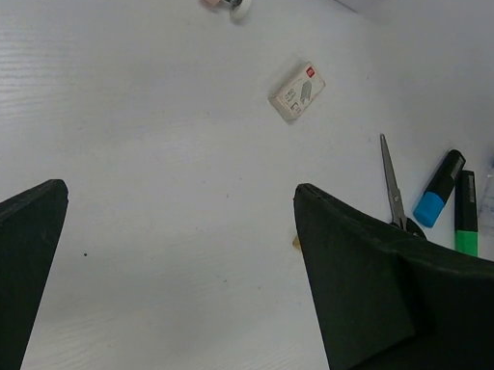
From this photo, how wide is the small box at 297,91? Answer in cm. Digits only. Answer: 3.3
